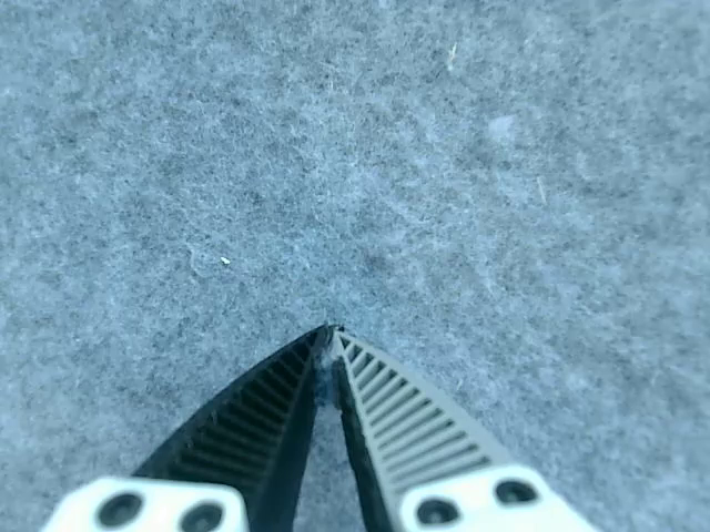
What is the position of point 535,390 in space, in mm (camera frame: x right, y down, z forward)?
(45, 31, 124)

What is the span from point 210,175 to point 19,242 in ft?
0.200

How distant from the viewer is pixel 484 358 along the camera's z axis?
127 millimetres

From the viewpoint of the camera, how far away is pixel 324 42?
0.136 metres

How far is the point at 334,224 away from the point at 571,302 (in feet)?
0.206

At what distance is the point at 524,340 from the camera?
125 millimetres

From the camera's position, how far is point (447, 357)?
0.128 metres

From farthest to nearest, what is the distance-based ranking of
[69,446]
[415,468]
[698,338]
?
[69,446] > [698,338] > [415,468]

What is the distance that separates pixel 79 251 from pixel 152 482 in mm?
92

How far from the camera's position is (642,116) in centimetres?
12.3

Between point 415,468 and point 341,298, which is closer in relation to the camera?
point 415,468

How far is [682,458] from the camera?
0.118 meters

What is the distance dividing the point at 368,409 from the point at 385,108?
7.8cm

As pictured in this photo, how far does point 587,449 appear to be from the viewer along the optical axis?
121 mm

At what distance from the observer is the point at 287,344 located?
12.9 cm

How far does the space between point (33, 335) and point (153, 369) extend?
1.50 inches

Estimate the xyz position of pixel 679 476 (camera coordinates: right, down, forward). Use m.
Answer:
(0.076, 0.049, 0.118)

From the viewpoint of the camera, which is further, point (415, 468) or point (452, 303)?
point (452, 303)

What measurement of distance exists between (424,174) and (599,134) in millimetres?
44

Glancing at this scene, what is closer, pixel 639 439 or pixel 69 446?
pixel 639 439

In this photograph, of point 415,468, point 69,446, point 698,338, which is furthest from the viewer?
point 69,446

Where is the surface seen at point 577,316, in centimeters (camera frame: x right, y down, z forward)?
(5.5, 1.2, 12.4)

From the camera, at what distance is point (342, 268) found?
13.2 centimetres
